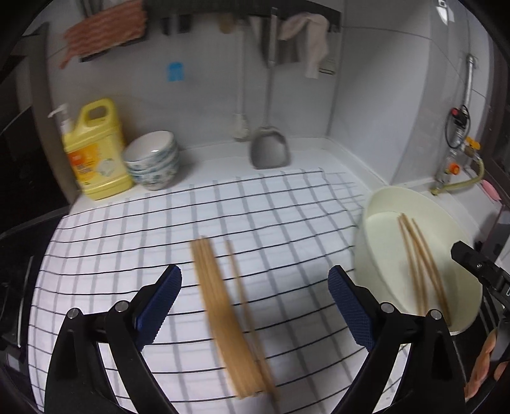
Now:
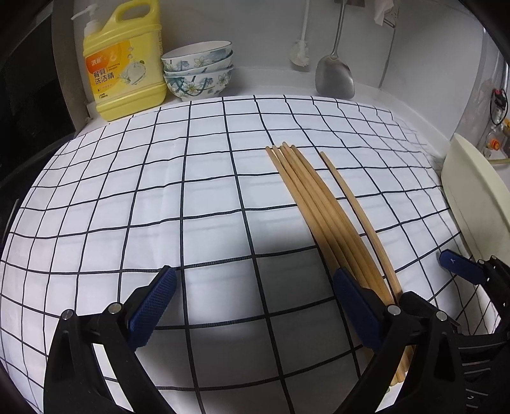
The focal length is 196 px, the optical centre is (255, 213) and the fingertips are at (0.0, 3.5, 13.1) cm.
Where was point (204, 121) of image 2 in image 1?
[155, 215]
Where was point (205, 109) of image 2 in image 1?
[157, 202]
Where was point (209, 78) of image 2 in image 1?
[158, 175]
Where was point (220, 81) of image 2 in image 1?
[167, 174]
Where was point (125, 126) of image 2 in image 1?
[105, 214]
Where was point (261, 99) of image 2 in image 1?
[197, 189]
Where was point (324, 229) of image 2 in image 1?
[212, 304]
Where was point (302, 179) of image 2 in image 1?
[205, 266]
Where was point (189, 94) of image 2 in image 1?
[147, 186]
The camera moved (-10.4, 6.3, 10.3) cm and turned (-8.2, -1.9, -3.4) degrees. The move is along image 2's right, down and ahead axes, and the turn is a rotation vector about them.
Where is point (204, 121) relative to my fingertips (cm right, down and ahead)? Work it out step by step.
Same point in image 1: (155, 215)
Lens distortion: too large to triangulate
Depth by eye: about 22.2 cm
Right of the camera: about -6.4 cm
Down from the camera: about -11.5 cm
From the fingertips = (right, down, depth) - fingertips = (-6.4, -11.5, 22.2) - (0.0, 3.5, 13.1) = (-6.4, -15.0, 9.1) cm
Between the fingers? no
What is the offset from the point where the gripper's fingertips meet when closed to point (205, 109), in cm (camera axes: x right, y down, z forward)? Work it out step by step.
Same point in image 1: (157, 202)
Lens distortion: too large to triangulate
Depth by eye: about 23.5 cm
Right of the camera: about -6.8 cm
Down from the camera: about -14.2 cm
From the fingertips = (right, down, depth) - fingertips = (-6.8, -14.2, 23.5) - (0.0, 3.5, 13.1) = (-6.8, -17.7, 10.4) cm
Between the fingers? no
